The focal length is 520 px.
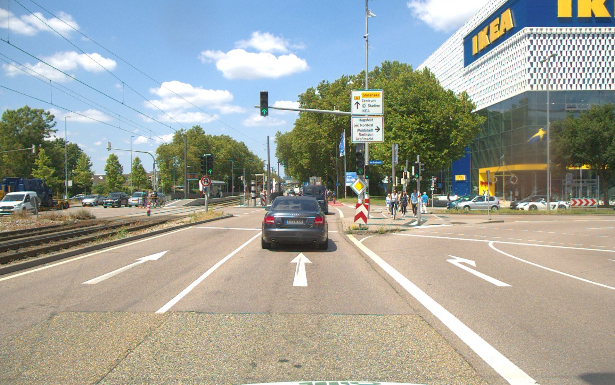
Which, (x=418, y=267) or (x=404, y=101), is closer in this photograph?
(x=418, y=267)

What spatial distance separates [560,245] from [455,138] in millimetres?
48816

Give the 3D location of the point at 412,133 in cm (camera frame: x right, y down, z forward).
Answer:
(1223, -653, 6363)

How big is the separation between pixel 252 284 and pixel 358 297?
2.01 meters

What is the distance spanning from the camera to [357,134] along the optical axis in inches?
980

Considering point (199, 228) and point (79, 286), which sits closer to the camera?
point (79, 286)

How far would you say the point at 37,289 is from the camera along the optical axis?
26.0 ft

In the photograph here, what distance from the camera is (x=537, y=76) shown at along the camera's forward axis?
74.3m

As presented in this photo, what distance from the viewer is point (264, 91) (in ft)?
82.2

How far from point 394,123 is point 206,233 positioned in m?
49.9

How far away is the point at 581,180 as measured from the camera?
67236 millimetres

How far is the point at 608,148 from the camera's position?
54437mm

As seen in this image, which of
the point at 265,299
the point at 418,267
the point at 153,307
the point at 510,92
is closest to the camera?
the point at 153,307

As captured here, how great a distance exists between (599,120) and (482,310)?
58980mm

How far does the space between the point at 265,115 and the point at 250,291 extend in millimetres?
17935

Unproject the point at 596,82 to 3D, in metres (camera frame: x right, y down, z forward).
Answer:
(40.99, -14.60, 74.53)

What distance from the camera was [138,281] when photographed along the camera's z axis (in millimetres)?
8859

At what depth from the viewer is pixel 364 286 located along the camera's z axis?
8518 millimetres

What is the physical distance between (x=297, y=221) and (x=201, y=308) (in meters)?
6.64

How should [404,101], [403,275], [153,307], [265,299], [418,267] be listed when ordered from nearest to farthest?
[153,307] < [265,299] < [403,275] < [418,267] < [404,101]

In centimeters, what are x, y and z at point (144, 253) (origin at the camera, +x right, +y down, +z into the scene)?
(-412, 150, 1273)

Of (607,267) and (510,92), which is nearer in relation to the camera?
(607,267)

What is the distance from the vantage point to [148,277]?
30.0 ft
